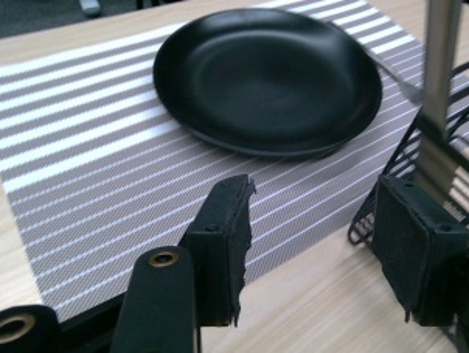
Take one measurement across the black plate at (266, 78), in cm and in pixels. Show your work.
True span ≈ 20.4 cm
Edges: (154, 83), (379, 83)
Span in the image = 379 − 154 = 225 px
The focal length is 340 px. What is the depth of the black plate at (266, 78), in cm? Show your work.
Depth = focal length × true span ÷ span in the image = 340 × 20.4 ÷ 225 = 30.8 cm
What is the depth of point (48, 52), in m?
0.337
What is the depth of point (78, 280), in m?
0.216
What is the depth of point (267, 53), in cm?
35.2
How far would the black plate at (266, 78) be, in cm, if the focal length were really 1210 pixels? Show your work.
Depth = focal length × true span ÷ span in the image = 1210 × 20.4 ÷ 225 = 109.7 cm
